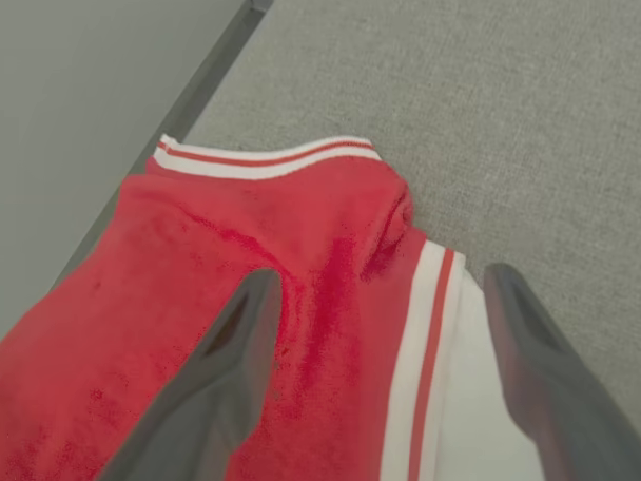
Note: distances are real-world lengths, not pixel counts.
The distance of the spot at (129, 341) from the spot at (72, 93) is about 37.1 cm.
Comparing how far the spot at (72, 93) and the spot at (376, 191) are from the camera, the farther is the spot at (72, 93).
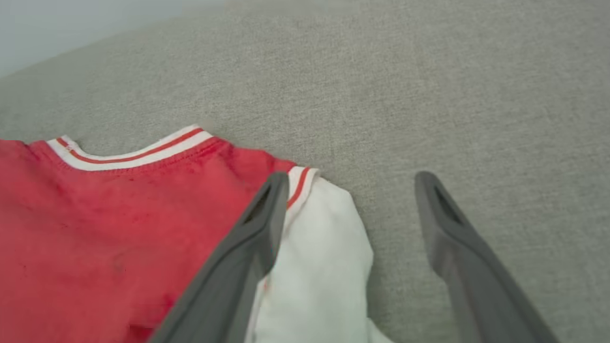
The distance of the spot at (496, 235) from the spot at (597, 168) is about 6.5 cm.
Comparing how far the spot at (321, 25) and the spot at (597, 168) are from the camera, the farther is the spot at (321, 25).
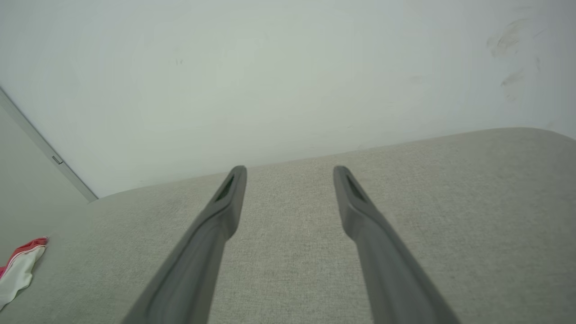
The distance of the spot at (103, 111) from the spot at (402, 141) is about 89.6 cm.
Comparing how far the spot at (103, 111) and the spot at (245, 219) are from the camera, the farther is the spot at (103, 111).
